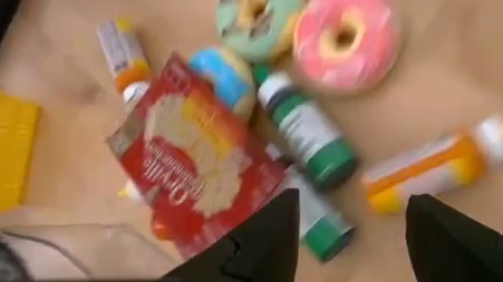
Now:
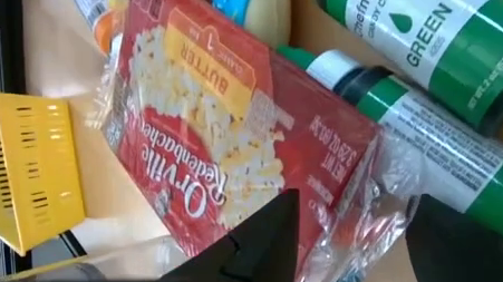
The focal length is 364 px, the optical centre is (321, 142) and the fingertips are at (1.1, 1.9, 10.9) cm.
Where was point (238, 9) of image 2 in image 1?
[230, 103]
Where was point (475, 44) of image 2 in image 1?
[323, 156]
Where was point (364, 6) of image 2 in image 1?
[287, 127]
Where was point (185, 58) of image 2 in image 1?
[195, 118]
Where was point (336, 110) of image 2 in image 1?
[272, 163]
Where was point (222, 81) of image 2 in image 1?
[215, 136]
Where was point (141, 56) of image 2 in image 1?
[161, 107]
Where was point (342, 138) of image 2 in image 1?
[272, 174]
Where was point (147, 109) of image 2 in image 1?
[157, 137]
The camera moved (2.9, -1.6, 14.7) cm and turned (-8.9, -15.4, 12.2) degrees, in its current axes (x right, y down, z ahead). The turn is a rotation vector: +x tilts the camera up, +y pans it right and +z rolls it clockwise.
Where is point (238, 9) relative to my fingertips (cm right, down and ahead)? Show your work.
In image 1: (230, 103)
Lens distortion: small
Without the rotation = (230, 103) rotated by (8.9, 15.4, -12.2) degrees = (316, 57)
Parallax in x = 316 − 238 = 78 px
Pixels from centre = 316 − 321 = -5 px
Depth = (focal length × move right − pixels from centre × move ahead) ÷ parallax = (364 × 2.9 − (-5) × 14.7) ÷ 78 = (1055.6 − (-73.5)) ÷ 78 = 1129.1 ÷ 78 = 14.5 cm
Right of the camera = (x − centre x) × depth ÷ focal length = (238 − 321) × 14.5 ÷ 364 = -3.3 cm
Down from the camera = (y − centre y) × depth ÷ focal length = (9 − 142) × 14.5 ÷ 364 = -5.3 cm
From the fingertips = (right, down, depth) − fingertips = (-3.3, -5.3, 14.5) − (1.1, 1.9, 10.9) = (-4.4, -7.2, 3.6) cm
Between the fingers? no
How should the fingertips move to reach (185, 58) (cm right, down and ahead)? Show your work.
In image 1: (195, 118)
Lens distortion: small
Without the rotation = (195, 118) rotated by (8.9, 15.4, -12.2) degrees = (288, 79)
Parallax in x = 288 − 185 = 103 px
Pixels from centre = 288 − 321 = -33 px
Depth = (focal length × move right − pixels from centre × move ahead) ÷ parallax = (364 × 2.9 − (-33) × 14.7) ÷ 103 = (1055.6 − (-485.1)) ÷ 103 = 1540.7 ÷ 103 = 15.0 cm
Right of the camera = (x − centre x) × depth ÷ focal length = (185 − 321) × 15.0 ÷ 364 = -5.6 cm
Down from the camera = (y − centre y) × depth ÷ focal length = (58 − 142) × 15.0 ÷ 364 = -3.5 cm
From the fingertips = (right, down, depth) − fingertips = (-5.6, -3.5, 15.0) − (1.1, 1.9, 10.9) = (-6.7, -5.4, 4.1) cm
Between the fingers? no
